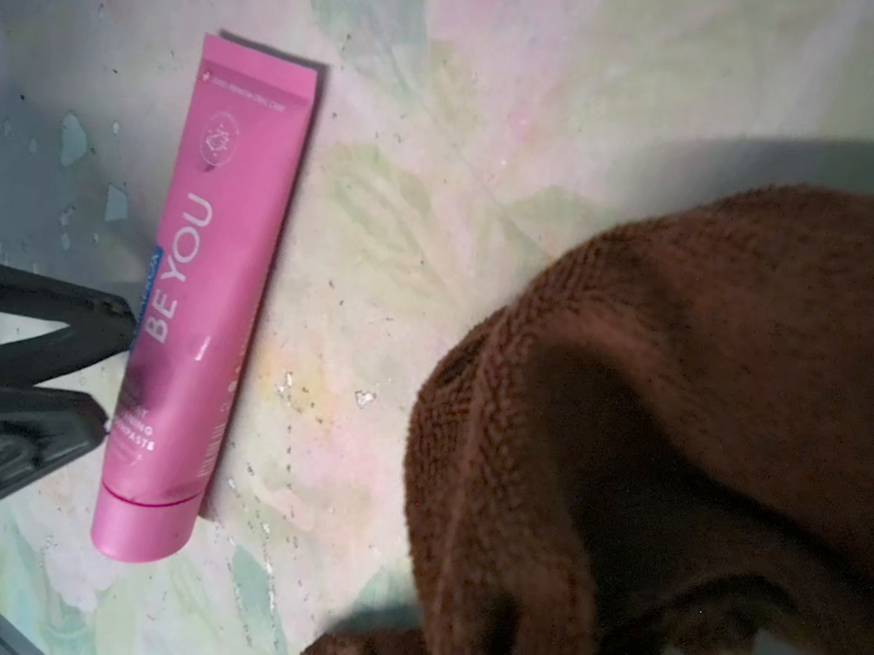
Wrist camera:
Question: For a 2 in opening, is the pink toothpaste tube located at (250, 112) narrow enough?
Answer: Yes.

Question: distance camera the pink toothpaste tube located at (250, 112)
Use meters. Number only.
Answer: 0.125

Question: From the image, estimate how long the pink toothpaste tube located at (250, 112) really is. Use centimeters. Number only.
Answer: 15.3

